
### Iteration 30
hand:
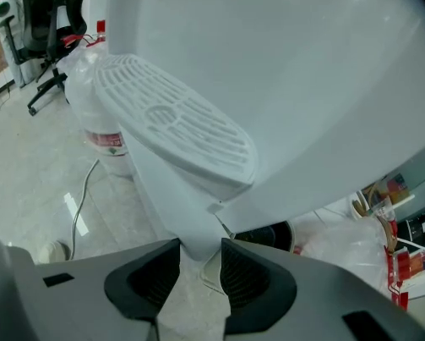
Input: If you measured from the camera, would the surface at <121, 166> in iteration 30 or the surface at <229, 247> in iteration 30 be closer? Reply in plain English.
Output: Of the surface at <121, 166> in iteration 30 and the surface at <229, 247> in iteration 30, the lower depth value goes to the surface at <229, 247> in iteration 30.
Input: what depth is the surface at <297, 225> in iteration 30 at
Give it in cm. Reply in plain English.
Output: From the look of it, the surface at <297, 225> in iteration 30 is 34.3 cm from the camera.

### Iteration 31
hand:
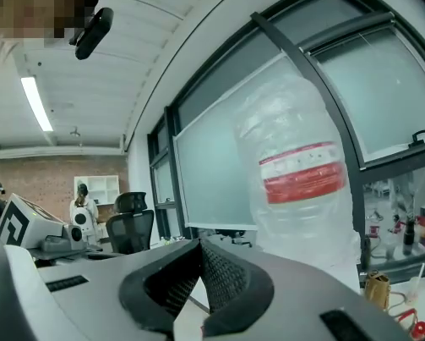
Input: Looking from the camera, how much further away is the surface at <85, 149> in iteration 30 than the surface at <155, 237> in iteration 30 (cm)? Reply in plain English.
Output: The additional distance from the camera to the surface at <85, 149> in iteration 30, beyond the surface at <155, 237> in iteration 30, is 6.1 cm.
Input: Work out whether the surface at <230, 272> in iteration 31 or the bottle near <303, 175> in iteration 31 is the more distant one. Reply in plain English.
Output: Comparing the surface at <230, 272> in iteration 31 with the bottle near <303, 175> in iteration 31, the object at greater depth is the bottle near <303, 175> in iteration 31.
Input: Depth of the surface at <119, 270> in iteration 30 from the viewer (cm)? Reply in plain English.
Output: Seen from the camera, the surface at <119, 270> in iteration 30 lies at a depth of 4.6 cm.
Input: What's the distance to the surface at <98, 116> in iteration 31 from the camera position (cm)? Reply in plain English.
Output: From where the picture was taken, the surface at <98, 116> in iteration 31 is about 181.3 cm away.
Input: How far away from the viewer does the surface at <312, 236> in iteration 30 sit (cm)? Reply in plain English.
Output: The estimated depth of the surface at <312, 236> in iteration 30 from the camera is 29.1 cm.
